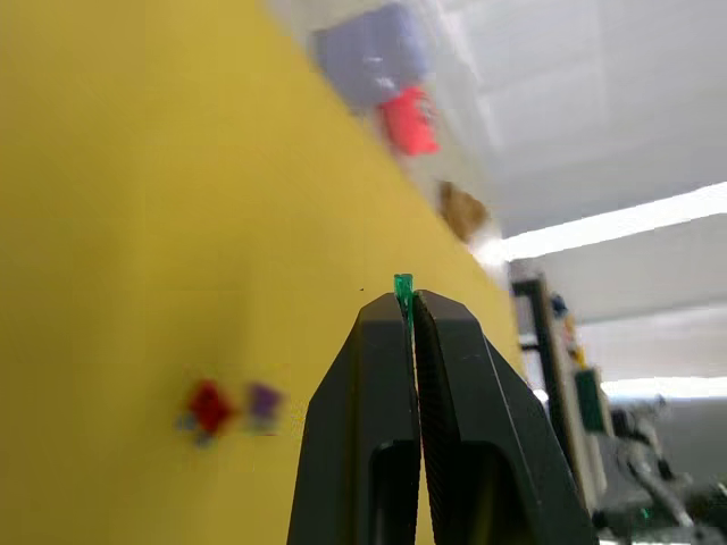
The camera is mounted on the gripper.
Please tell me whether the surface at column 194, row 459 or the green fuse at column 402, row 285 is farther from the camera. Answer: surface at column 194, row 459
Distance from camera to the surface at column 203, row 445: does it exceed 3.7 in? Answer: Yes
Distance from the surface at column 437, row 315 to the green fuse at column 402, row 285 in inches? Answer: 0.9
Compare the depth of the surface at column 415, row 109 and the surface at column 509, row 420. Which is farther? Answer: surface at column 415, row 109
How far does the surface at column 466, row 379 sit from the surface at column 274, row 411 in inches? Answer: 6.5
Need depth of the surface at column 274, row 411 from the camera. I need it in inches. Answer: 8.3
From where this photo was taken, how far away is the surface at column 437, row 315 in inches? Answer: 3.1
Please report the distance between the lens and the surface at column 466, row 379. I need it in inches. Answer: 2.6
